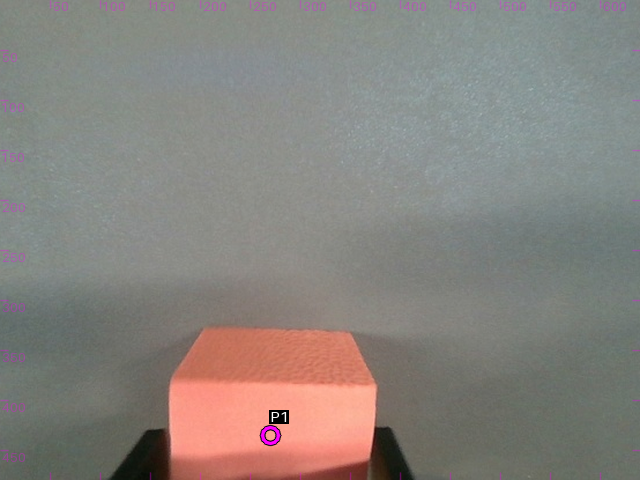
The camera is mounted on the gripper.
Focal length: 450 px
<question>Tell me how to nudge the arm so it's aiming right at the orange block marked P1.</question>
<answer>right by 0.1 in, up by 0.7 in</answer>
